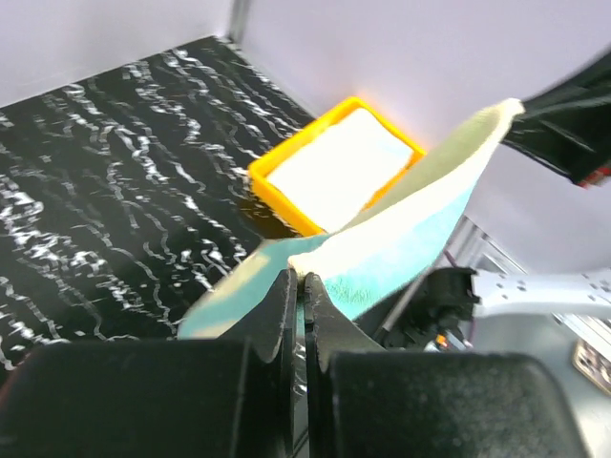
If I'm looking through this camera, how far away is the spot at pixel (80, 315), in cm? 51.4 centimeters
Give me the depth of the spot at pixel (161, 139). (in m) 0.708 meters
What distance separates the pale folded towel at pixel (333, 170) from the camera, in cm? 78.4 centimeters
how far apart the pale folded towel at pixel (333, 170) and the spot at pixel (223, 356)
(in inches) 30.1 inches
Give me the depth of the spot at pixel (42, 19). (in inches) 23.3 inches
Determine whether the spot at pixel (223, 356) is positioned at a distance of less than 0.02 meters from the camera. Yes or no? no
